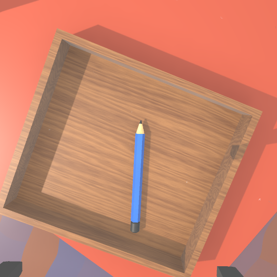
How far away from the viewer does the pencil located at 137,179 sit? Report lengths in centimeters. 23.4
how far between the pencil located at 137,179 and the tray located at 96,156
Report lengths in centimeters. 3.8
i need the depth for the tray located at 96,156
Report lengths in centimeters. 24.0
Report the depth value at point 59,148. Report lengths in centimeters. 24.0
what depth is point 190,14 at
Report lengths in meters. 0.228
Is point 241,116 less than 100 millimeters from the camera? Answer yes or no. No.
